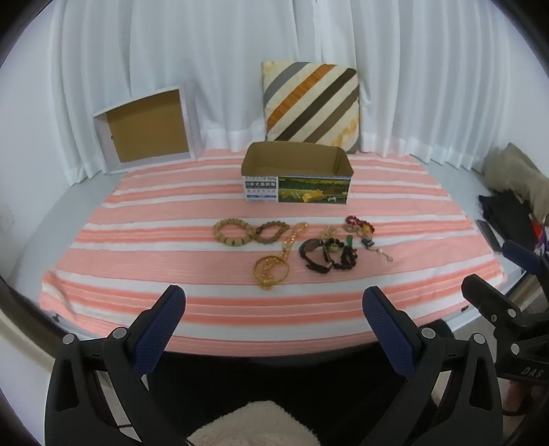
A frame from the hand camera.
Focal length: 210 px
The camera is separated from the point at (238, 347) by 284mm.
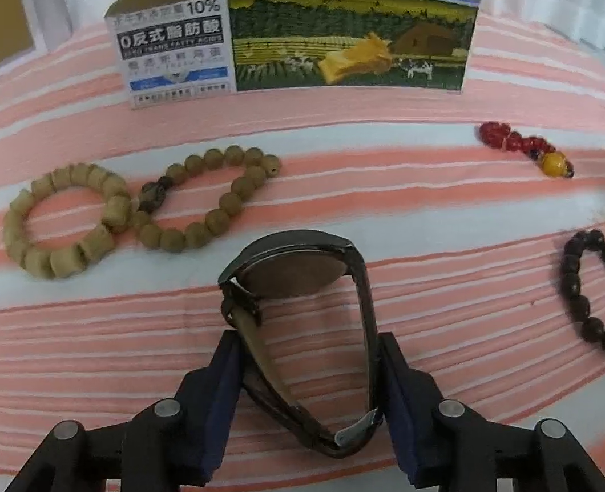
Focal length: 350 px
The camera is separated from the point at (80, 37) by 414mm.
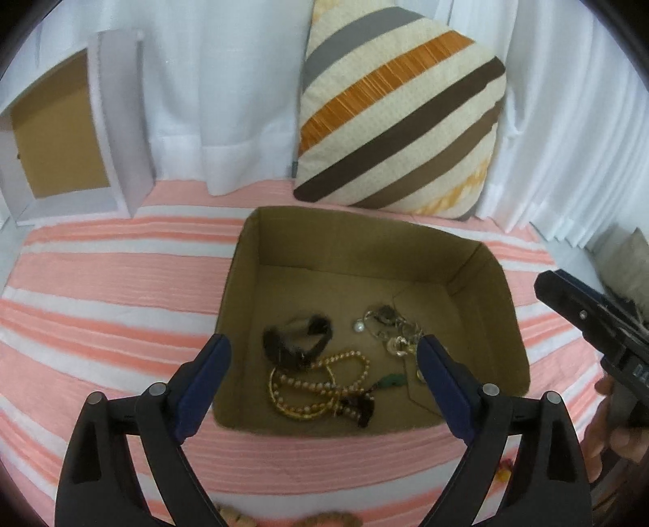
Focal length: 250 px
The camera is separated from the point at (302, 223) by 250mm.
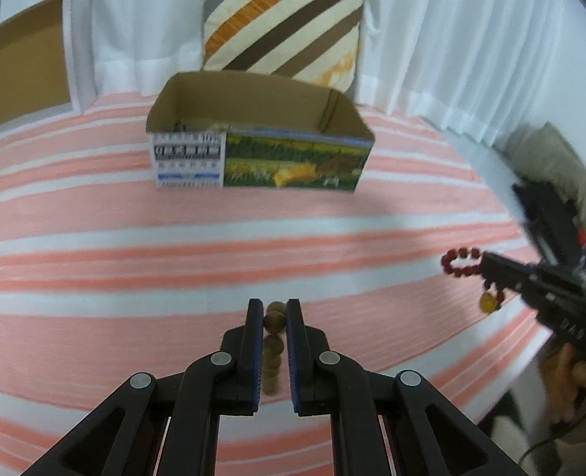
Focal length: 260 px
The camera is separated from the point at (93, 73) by 391mm.
